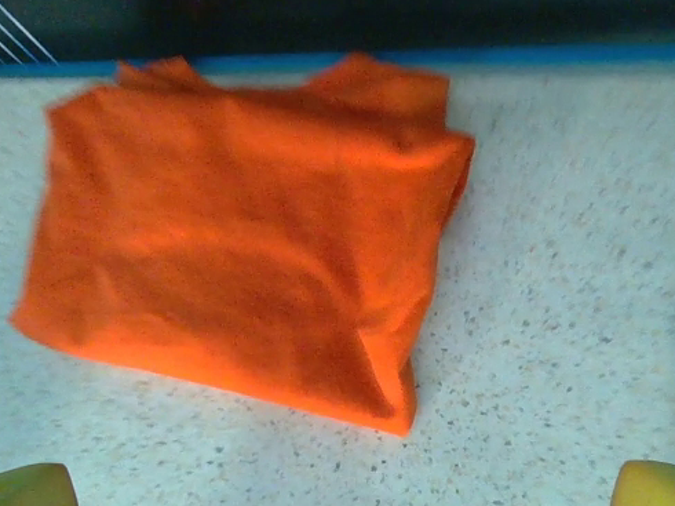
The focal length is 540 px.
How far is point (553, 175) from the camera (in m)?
0.314
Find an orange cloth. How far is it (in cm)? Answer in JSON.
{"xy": [239, 240], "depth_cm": 32.0}
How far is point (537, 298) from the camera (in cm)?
29.7
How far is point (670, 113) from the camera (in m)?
0.307
